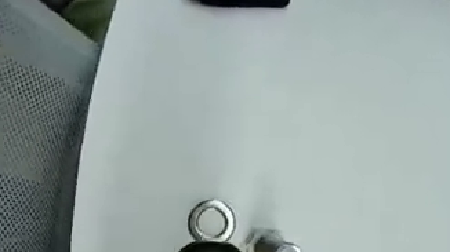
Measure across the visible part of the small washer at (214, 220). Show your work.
Physical span ≈ 3.6 cm
Edges: (188, 220), (235, 220)
Span in pixels = 235 - 188 = 47 px
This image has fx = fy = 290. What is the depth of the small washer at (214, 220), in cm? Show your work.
Distance = focal length × physical span / span in pixels = 290 × 3.6 / 47 = 22.2 cm
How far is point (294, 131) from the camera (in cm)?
23.5
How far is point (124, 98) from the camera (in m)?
0.248
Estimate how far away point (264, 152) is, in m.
0.232
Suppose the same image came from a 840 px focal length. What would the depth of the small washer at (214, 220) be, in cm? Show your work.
Distance = focal length × physical span / span in pixels = 840 × 3.6 / 47 = 64.3 cm
